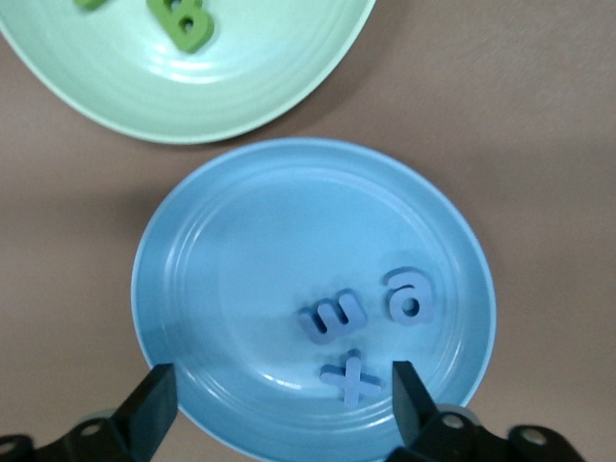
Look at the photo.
Tell me how far into the scene the surface at (107, 160) sits, measured from the camera. (in cm) Round it. Answer in JSON. -> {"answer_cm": 22}
I want to know how far the surface at (294, 16) is from the camera. (in cm) Round it. Answer in JSON. -> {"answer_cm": 19}
which one closer to camera, the surface at (590, 89) or the surface at (126, 371)? Answer in JSON. -> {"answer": "surface at (590, 89)"}
Is the surface at (535, 412) more remote from the camera than the surface at (109, 72)? Answer in JSON. -> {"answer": true}
Distance of the surface at (149, 236) from the lens, in cm? Round it. Answer in JSON. -> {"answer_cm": 20}
